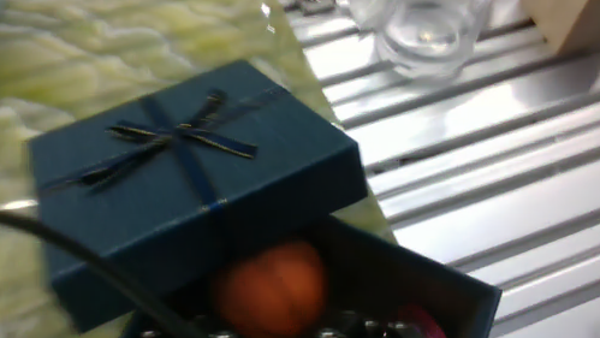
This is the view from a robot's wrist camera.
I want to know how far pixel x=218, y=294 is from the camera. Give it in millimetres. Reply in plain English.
The z-distance from the camera to pixel x=218, y=294 is 260 millimetres.
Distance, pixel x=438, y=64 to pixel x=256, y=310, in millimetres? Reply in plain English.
Taking depth into account, pixel x=438, y=64 and pixel x=256, y=310 are 231 millimetres apart.
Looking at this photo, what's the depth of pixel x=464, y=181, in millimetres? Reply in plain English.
The camera is separated from pixel x=464, y=181 by 362 millimetres.
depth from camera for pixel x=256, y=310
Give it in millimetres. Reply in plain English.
The camera is separated from pixel x=256, y=310 by 251 millimetres.
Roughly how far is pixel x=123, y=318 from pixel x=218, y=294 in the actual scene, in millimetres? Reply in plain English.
distance from pixel x=123, y=318 to pixel x=218, y=294 is roughly 83 millimetres
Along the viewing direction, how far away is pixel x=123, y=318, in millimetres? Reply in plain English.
The depth of pixel x=123, y=318 is 309 millimetres.
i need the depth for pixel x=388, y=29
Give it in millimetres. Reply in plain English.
Seen from the camera, pixel x=388, y=29 lies at a depth of 394 millimetres.
